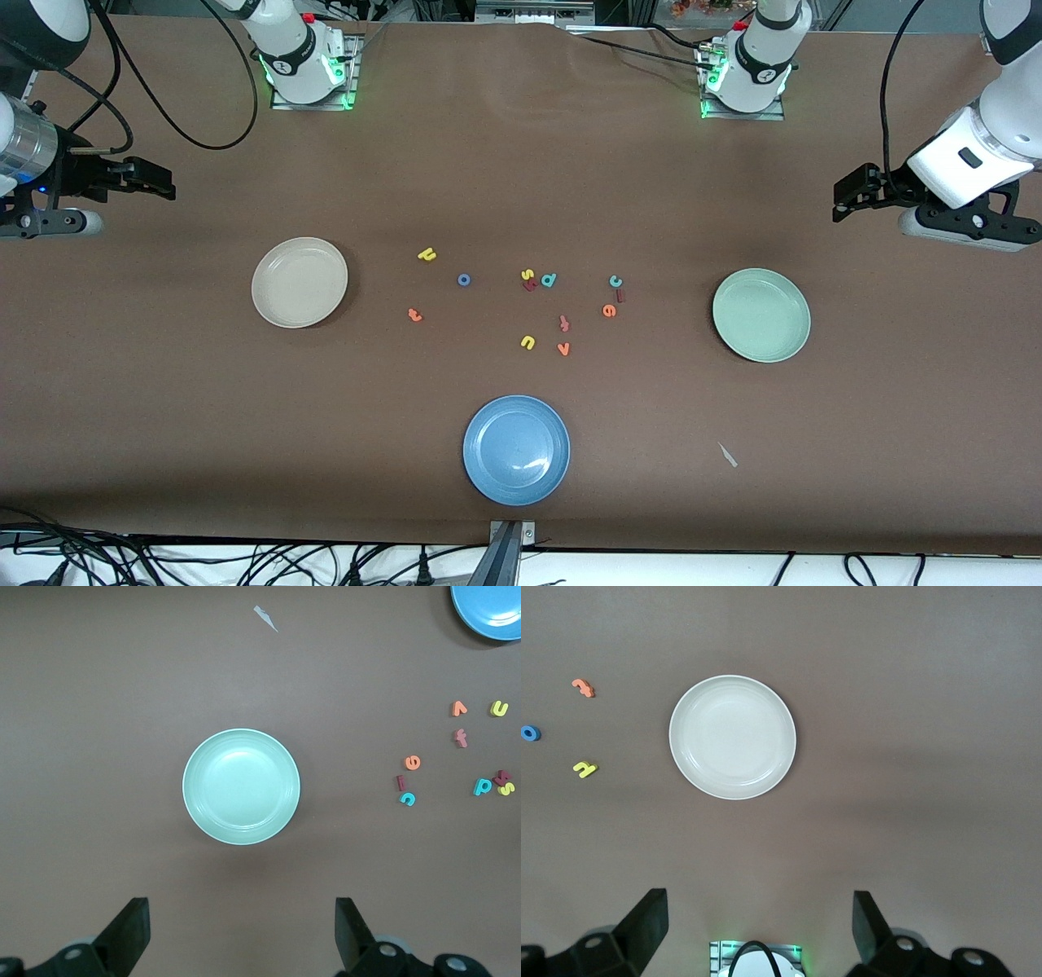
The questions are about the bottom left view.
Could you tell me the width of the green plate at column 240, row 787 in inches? 7.8 in
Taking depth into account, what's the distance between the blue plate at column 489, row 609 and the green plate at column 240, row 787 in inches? 20.3 in
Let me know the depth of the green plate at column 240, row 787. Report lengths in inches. 21.8 in
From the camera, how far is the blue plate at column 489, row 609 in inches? 20.7 in
